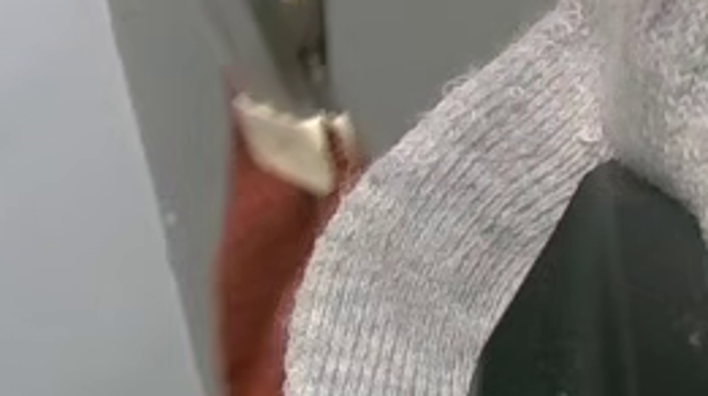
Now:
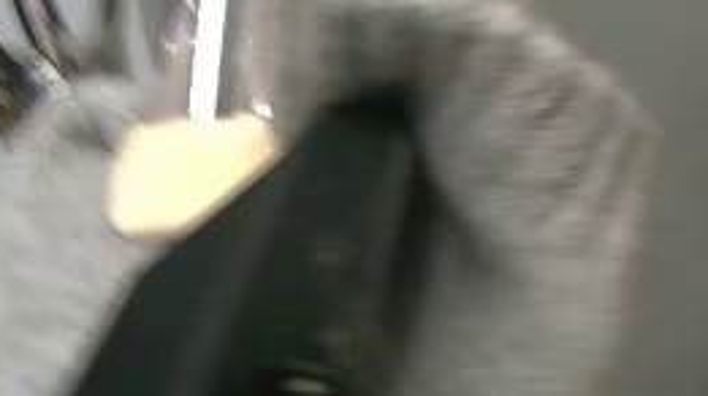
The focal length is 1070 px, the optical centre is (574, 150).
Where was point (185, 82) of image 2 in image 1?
moved
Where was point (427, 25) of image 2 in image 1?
moved
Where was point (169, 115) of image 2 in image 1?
moved
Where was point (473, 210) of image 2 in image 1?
moved
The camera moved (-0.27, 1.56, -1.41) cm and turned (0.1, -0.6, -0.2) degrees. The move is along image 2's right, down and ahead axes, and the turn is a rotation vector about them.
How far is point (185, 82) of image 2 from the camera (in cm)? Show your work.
Match in image 1: it moved, so can't triangulate
Depth ≈ 11.2 cm
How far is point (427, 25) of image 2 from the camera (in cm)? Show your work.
Match in image 1: it moved, so can't triangulate
Depth ≈ 8.2 cm
